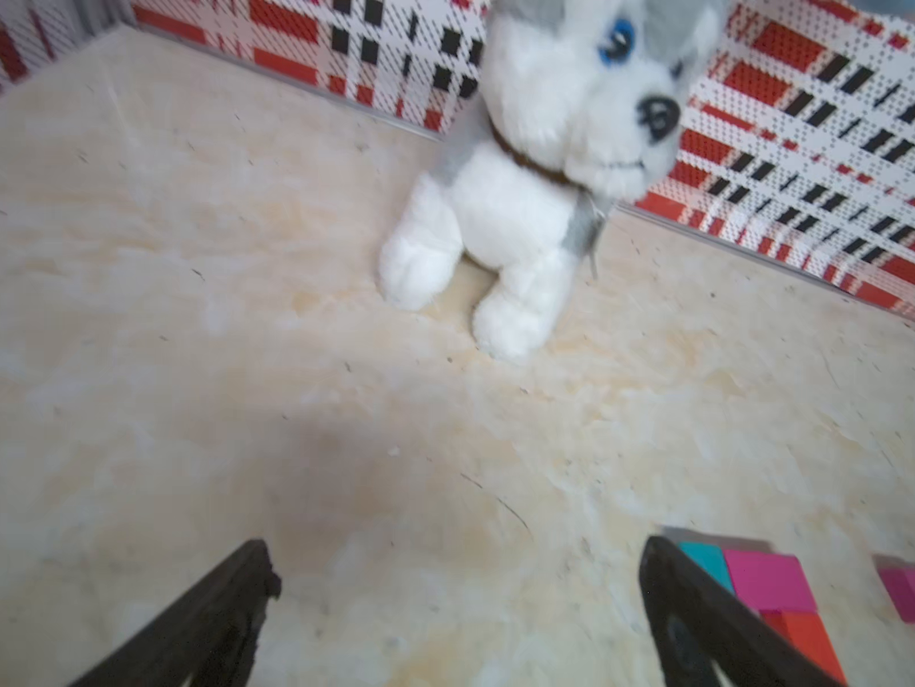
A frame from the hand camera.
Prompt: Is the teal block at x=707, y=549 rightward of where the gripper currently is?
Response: yes

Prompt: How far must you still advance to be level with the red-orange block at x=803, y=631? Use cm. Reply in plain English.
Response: Ignoring sideways offset, the red-orange block at x=803, y=631 is ahead of the fingertips along the gripper's pointing direction by 6.3 cm.

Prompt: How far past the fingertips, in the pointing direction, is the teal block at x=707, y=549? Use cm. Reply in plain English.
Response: Looking down the gripper's axis, the fingertips are behind the teal block at x=707, y=549 by 8.9 cm.

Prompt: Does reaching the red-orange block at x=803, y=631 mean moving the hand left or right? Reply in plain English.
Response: To line up with the red-orange block at x=803, y=631, the gripper must shift right.

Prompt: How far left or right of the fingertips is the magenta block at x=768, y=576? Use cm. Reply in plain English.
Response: Measured sideways from the fingers, the position of the magenta block at x=768, y=576 is 19.0 cm to the right.

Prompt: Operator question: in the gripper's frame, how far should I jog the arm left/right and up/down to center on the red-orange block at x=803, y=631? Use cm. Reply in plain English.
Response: The sideways and vertical offset from the gripper's axis to the red-orange block at x=803, y=631 is 20.0 cm to the right and 15.0 cm down.

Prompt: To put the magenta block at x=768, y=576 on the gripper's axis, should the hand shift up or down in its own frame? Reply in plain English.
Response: For pointing at the magenta block at x=768, y=576, the required vertical shift in the gripper's frame is down.

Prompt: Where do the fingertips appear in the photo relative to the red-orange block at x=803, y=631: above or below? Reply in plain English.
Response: In the photo, the fingertips are above the red-orange block at x=803, y=631.

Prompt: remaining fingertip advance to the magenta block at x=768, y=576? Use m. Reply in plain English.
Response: Projected onto the approach axis, the distance from the fingertips to the magenta block at x=768, y=576 comes to 0.084 m.

